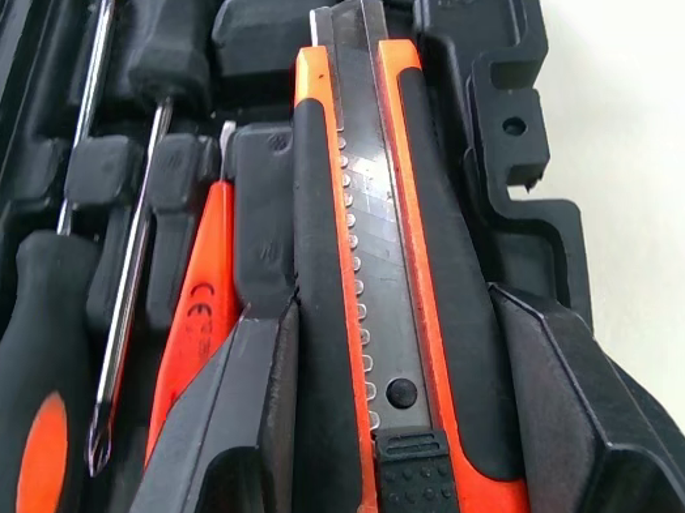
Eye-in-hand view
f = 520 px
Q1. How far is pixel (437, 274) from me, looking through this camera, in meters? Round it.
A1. Approx. 0.09 m

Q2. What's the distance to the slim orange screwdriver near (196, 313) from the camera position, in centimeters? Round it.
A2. Approx. 11 cm

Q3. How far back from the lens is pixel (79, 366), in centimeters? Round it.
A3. Approx. 12 cm

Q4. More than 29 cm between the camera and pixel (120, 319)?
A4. No

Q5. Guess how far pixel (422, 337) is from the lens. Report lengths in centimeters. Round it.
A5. Approx. 9 cm

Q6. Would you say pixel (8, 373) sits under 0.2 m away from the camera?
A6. Yes

